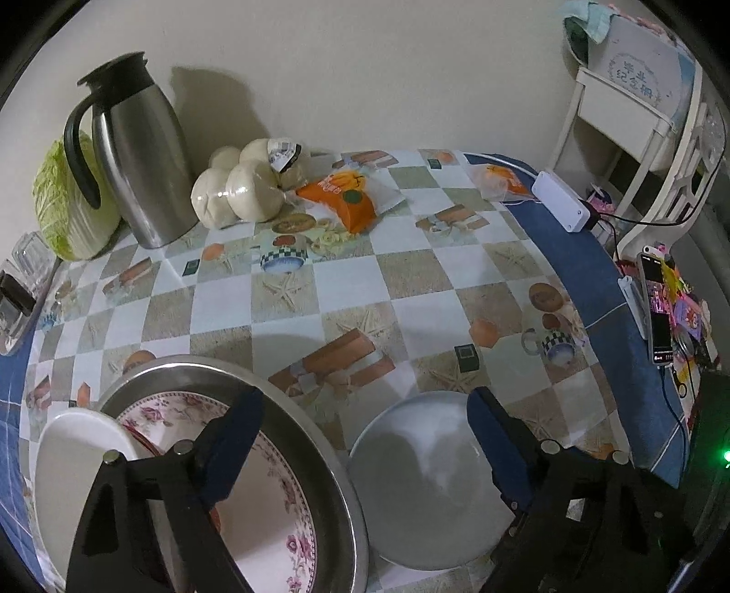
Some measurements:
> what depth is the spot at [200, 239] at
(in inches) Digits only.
12.1
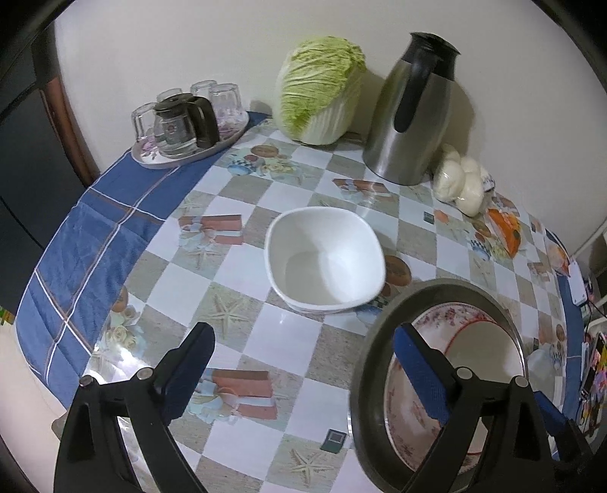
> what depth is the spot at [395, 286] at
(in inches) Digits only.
10.6
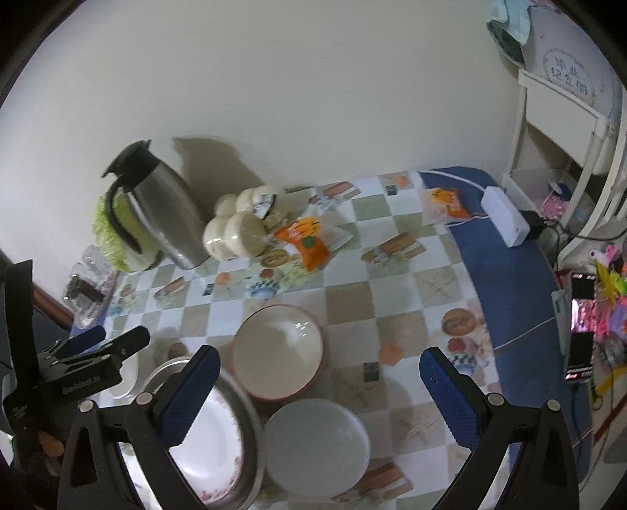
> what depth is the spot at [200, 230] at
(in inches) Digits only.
16.7
